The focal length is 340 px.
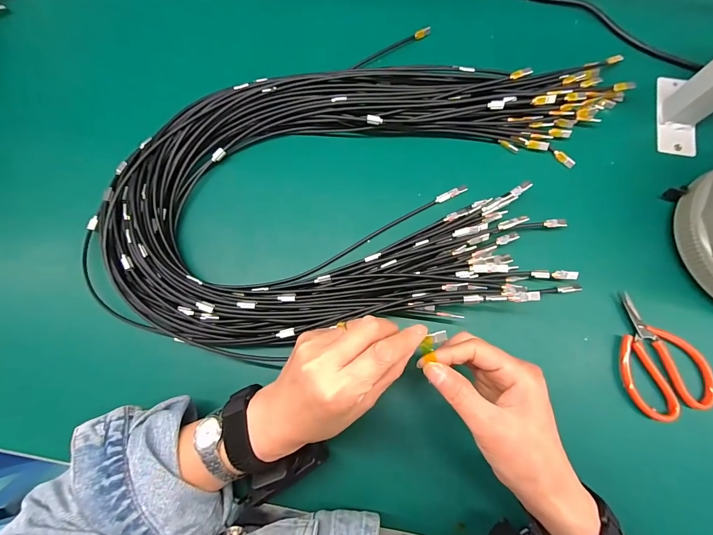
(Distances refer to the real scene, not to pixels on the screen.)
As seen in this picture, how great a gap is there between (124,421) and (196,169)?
26.2cm

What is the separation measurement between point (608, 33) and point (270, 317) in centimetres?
52.4

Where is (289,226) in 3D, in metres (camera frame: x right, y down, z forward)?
(-0.079, -0.048, 0.394)

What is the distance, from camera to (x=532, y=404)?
218mm

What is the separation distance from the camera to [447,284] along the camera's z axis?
1.076ft

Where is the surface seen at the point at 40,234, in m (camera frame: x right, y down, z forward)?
(-0.683, -0.072, 0.729)

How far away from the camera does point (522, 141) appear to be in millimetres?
378

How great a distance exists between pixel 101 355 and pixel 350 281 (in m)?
1.105

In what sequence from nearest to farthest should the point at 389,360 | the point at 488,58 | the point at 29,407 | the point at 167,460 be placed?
the point at 389,360 → the point at 167,460 → the point at 488,58 → the point at 29,407

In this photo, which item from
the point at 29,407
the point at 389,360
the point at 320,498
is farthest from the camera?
the point at 29,407

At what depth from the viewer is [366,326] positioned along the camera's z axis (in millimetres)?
219

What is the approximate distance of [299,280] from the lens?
0.348 meters

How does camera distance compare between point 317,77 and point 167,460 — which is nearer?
point 167,460

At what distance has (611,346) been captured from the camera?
328mm

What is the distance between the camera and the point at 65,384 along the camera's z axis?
0.971m

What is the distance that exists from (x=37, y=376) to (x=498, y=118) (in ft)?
4.012

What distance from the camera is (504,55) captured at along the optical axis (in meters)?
0.423

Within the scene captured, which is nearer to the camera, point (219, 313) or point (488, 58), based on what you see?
point (219, 313)

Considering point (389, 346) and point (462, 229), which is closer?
point (389, 346)

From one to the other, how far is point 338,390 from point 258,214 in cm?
25.3

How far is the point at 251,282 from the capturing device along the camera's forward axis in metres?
0.374

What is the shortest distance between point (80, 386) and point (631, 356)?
1.319 metres

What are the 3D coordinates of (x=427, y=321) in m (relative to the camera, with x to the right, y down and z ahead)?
(0.073, 0.055, 0.347)
